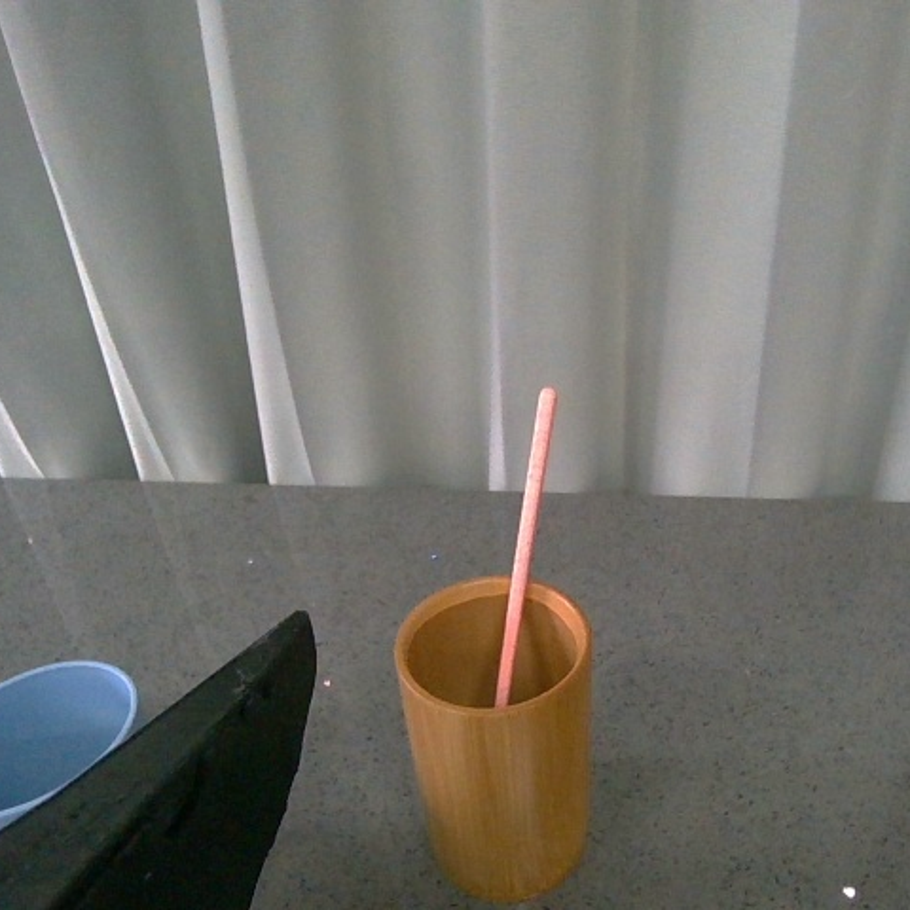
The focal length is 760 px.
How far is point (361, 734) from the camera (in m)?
0.437
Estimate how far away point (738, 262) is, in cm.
54.8
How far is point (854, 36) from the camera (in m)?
0.469
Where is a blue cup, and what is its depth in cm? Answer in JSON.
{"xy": [29, 734], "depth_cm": 34.2}
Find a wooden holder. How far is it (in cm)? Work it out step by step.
Pixel: (501, 772)
Edge pixels: (410, 739), (588, 739)
Span in the image = 588 − 410 = 178 px
Physical span ≈ 7.5 cm
Distance from the camera = focal length × physical span ÷ span in the image = 760 × 7.5 ÷ 178 = 32.0 cm
